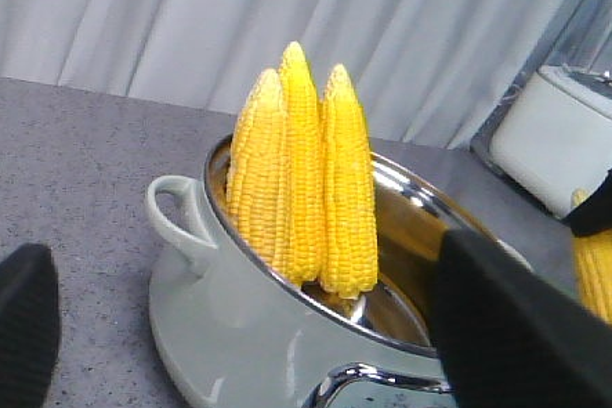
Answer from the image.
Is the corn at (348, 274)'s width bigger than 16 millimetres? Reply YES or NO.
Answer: YES.
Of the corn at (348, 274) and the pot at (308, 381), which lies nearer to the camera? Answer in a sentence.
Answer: The pot sits closer.
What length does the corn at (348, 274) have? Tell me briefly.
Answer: Roughly 174 millimetres.
